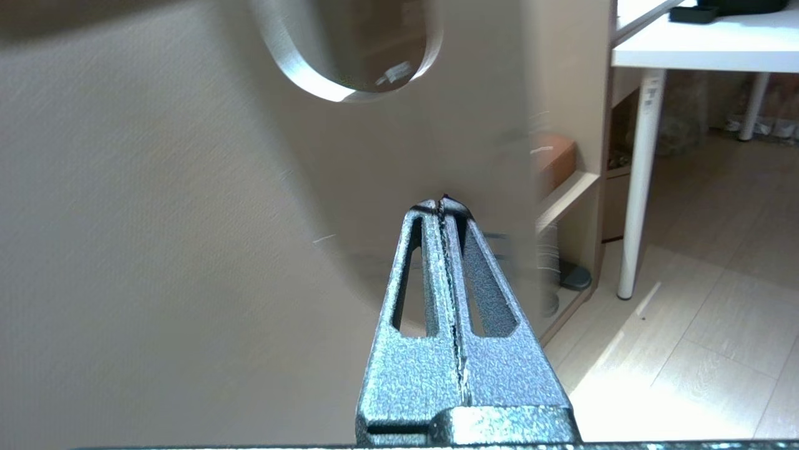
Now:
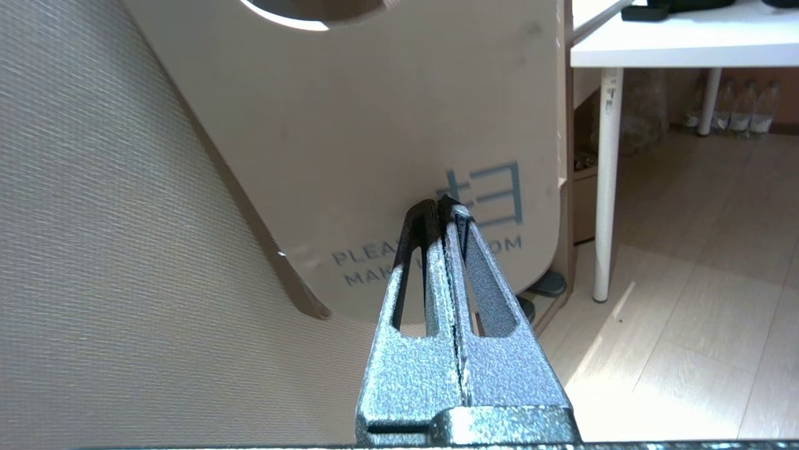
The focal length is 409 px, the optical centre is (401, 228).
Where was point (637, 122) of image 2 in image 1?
[675, 123]
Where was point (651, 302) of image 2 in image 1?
[676, 302]
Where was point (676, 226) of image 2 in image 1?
[708, 230]
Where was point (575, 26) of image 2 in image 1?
[620, 26]
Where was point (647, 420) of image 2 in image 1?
[663, 414]
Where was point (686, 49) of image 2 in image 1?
[732, 53]
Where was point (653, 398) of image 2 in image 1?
[670, 394]
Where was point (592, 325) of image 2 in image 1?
[614, 321]
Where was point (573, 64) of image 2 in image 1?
[615, 63]
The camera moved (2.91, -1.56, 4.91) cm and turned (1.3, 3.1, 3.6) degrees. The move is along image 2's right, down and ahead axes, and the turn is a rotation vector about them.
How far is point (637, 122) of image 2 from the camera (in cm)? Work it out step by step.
Match in image 1: (675, 123)
Lens distortion: small
With the camera's turn undone = (675, 123) rotated by (-1.3, -3.1, -3.6) degrees = (636, 121)
Parallax in x = 636 - 637 = -1 px, too small to triangulate
Estimated depth ~ 165.8 cm
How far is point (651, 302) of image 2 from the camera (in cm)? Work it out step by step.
Match in image 1: (676, 302)
Lens distortion: small
With the camera's turn undone = (676, 302) rotated by (-1.3, -3.1, -3.6) degrees = (650, 293)
Parallax in y = 293 - 302 = -9 px, too small to triangulate
Estimated depth ~ 113.5 cm
